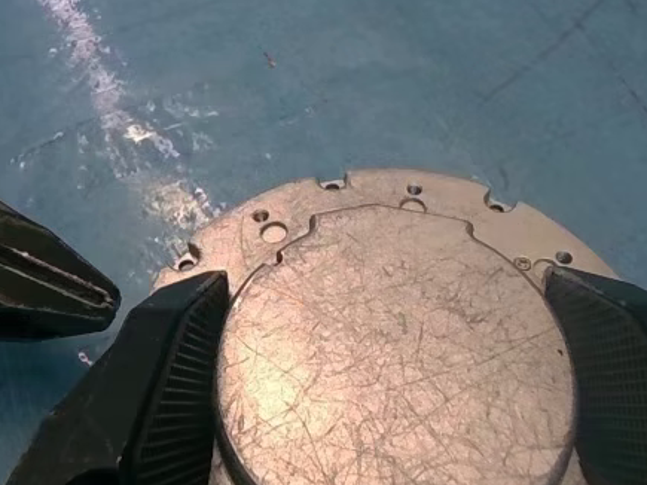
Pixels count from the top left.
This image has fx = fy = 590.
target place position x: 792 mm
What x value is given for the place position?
The given x value is 792 mm.
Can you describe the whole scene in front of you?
Your black gripper fingers are on either side of a round, silvery metal part whose raised top is covered in fine scratches. Its flat outer rim has several holes and notches. Behind it is a blue surface with pale scuffs and worn patches.
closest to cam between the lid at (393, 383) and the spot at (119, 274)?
The lid at (393, 383).
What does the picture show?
A scratched round metal part with holes around its rim sits between black gripper fingers over a worn blue surface.
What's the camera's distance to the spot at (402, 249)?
10.3cm.
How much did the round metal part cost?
I can't tell from a photo.
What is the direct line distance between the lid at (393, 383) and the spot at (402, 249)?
2.5cm.
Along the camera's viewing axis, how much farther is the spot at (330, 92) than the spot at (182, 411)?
11.4cm.
